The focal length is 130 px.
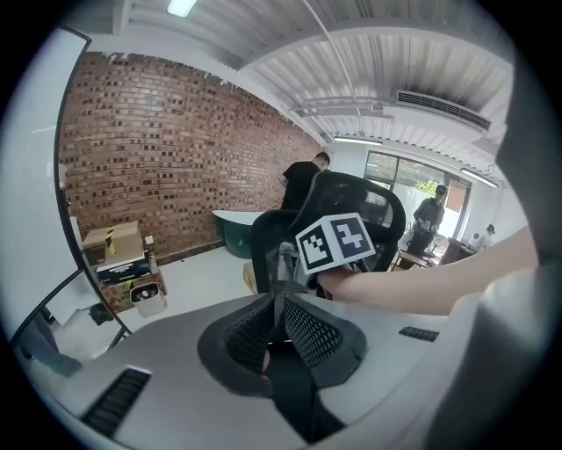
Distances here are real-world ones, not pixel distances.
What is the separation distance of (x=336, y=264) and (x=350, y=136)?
13.269 ft

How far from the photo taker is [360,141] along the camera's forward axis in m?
2.393

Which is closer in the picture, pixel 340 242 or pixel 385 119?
pixel 340 242

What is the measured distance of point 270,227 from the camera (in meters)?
0.320

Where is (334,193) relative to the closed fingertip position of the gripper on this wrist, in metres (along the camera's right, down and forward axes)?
(0.104, -0.115, 0.156)

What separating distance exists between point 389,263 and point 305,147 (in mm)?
3134

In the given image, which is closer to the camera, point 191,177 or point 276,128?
point 191,177

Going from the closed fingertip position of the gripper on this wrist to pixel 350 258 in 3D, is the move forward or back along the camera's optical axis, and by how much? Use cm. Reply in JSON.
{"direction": "forward", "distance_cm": 3.1}

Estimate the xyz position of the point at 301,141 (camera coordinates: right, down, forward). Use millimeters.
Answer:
(454, -1804, 2671)

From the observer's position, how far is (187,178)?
49.32 inches

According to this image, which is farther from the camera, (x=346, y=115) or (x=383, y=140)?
(x=383, y=140)

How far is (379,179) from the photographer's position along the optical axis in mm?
3020

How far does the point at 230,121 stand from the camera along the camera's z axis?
138.4 centimetres

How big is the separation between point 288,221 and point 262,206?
208.2 centimetres

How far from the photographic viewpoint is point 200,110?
1.059m

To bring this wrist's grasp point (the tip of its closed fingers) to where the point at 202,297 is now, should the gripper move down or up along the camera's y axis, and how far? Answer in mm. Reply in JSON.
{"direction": "down", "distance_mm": 648}

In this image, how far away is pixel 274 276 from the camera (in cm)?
33.9

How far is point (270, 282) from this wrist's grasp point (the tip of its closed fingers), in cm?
25.0

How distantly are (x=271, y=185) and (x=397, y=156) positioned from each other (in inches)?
135.80

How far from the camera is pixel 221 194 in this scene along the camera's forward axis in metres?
1.661

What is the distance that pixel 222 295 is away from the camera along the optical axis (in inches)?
44.06

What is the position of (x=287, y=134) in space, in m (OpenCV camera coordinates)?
(0.121, -1.700, 2.260)

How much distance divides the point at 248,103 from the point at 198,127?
2.732ft

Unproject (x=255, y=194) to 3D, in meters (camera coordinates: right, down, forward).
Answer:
(-0.431, -0.465, 2.136)

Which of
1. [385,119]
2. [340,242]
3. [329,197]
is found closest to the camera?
[340,242]

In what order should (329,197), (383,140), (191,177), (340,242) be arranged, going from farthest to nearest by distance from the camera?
(383,140) > (191,177) > (329,197) > (340,242)

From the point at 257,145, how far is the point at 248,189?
698 mm
